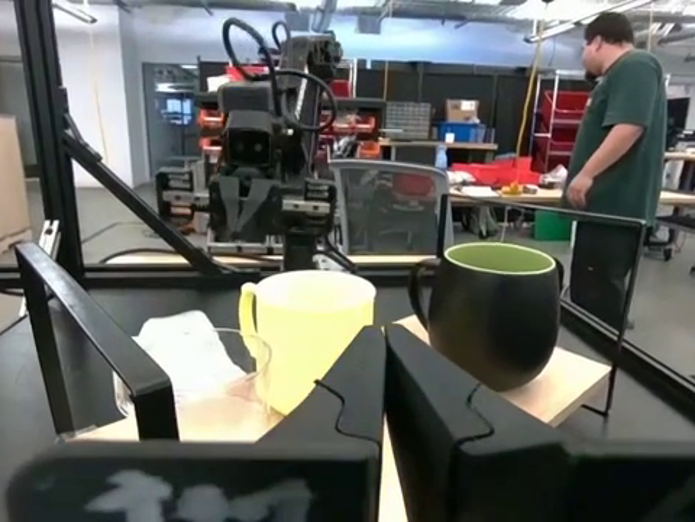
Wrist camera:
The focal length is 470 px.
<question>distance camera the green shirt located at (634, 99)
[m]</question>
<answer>About 1.524 m.</answer>
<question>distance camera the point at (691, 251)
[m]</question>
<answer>About 3.821 m.</answer>
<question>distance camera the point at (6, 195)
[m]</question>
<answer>About 3.193 m.</answer>
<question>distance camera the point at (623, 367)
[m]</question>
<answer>About 0.520 m.</answer>
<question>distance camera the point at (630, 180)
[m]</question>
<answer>About 1.579 m.</answer>
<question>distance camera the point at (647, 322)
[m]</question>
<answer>About 2.620 m.</answer>
